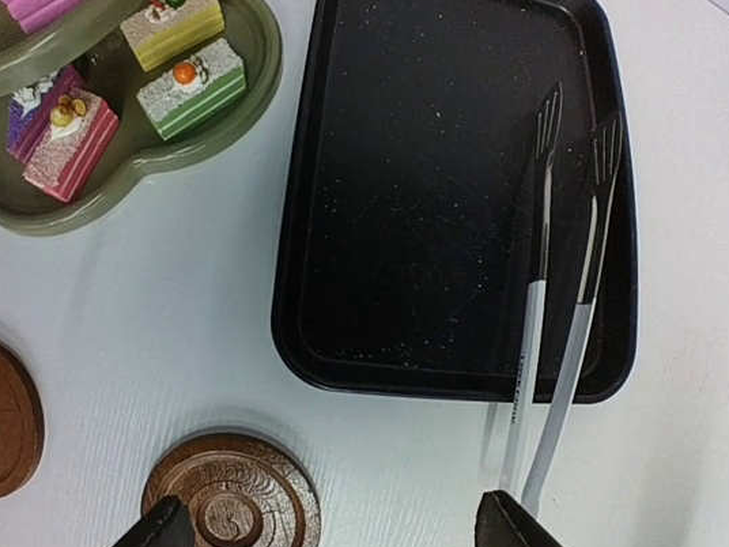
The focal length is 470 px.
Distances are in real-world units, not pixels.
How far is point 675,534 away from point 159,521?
16.11 inches

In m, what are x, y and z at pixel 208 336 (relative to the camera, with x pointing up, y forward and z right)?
(-0.038, 0.266, -0.092)

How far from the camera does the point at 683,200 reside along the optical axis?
338 mm

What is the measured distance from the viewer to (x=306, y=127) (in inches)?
10.57

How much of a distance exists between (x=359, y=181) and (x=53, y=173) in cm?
19.0

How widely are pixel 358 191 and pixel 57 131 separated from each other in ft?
0.630

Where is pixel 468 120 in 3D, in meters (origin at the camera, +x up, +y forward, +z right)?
(0.108, 0.313, 0.074)

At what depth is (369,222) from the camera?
290 mm

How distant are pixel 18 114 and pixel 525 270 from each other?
0.352 meters

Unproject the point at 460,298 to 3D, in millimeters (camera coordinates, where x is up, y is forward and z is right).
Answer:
(-16, 292, 61)

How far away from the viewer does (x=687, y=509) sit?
29.8 cm

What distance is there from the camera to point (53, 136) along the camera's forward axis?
0.230 meters

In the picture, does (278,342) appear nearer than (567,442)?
Yes

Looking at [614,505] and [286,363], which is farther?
[614,505]

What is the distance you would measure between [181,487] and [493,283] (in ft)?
0.759

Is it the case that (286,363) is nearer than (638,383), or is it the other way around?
(286,363)

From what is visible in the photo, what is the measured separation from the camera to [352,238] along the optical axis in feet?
0.941

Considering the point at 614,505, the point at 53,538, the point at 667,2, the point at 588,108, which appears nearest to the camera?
the point at 53,538

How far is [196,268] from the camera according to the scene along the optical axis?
271 mm

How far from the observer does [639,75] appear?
35.3 centimetres

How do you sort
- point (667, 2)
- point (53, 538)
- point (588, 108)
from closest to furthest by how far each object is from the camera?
1. point (53, 538)
2. point (588, 108)
3. point (667, 2)

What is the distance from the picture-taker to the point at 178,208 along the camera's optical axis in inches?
10.81

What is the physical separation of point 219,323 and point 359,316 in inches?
3.31
